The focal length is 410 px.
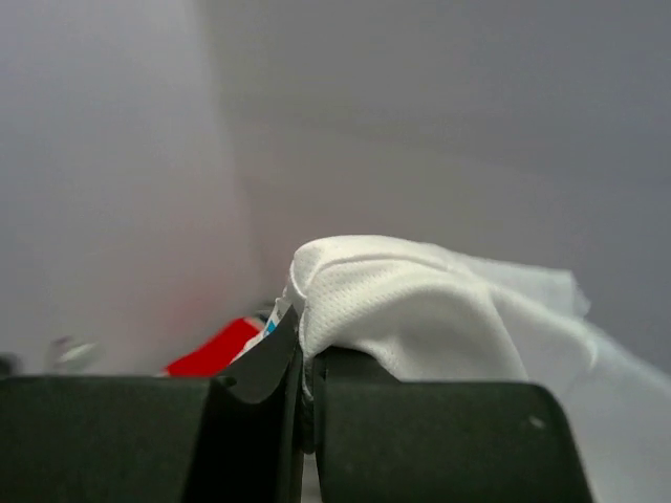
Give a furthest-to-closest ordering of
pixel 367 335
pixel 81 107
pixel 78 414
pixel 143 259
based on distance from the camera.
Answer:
pixel 143 259 → pixel 81 107 → pixel 367 335 → pixel 78 414

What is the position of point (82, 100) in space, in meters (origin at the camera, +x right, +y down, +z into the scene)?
(-0.459, -0.286, 0.735)

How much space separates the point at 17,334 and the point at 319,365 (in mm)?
944

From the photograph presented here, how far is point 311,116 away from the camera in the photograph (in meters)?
0.67

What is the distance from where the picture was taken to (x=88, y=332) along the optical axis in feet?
2.88

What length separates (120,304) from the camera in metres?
0.90

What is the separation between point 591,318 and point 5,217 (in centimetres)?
92.2

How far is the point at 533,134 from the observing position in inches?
16.89

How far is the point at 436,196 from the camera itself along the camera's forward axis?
553mm

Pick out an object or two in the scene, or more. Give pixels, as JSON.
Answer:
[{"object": "white t-shirt", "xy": [419, 304]}]

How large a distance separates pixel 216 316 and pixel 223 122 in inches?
19.79

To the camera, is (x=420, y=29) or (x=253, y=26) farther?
(x=253, y=26)

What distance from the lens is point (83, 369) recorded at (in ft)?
2.93

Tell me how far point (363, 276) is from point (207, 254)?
37.63 inches

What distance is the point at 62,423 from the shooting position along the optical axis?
0.03 m

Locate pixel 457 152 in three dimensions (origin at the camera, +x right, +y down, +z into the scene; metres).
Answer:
(0.149, -0.129, 0.502)

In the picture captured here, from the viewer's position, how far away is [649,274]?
39.8cm

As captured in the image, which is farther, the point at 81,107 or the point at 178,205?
the point at 178,205
